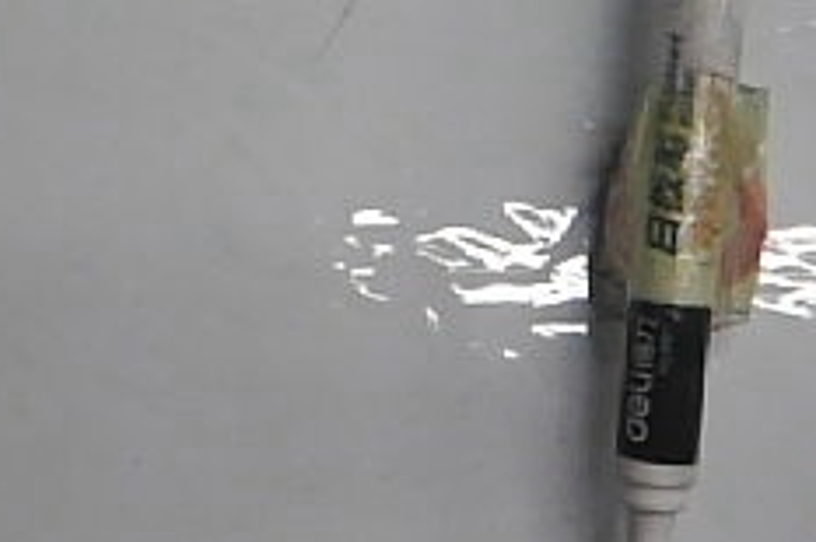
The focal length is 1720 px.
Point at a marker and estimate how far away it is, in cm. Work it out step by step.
Pixel: (688, 218)
Edge pixels: (624, 236), (757, 238)
Size in pixels = √((757 − 624)² + (238 − 236)²) = 133 px
Real size ≈ 2.5 cm
Depth = focal length × real size / size in pixels = 1720 × 2.5 / 133 = 32.3 cm
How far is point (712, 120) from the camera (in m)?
0.300
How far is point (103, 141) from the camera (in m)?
0.318
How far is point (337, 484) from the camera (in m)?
0.319
